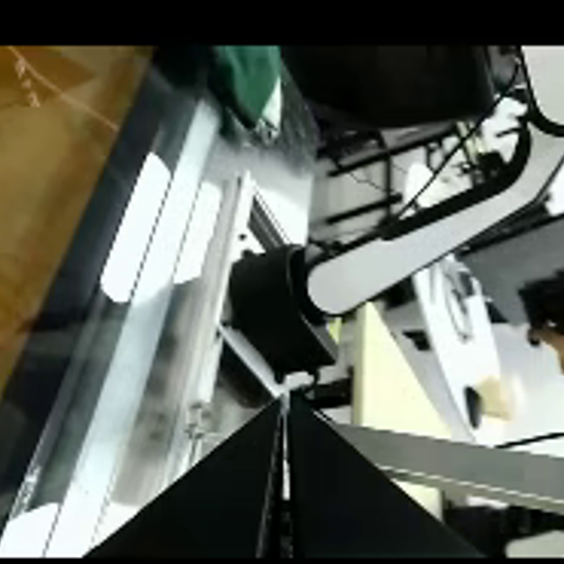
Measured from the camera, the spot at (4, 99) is 553 millimeters away.
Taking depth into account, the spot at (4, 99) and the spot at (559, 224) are 1354 millimeters apart.
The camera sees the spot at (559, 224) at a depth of 1629 millimeters.
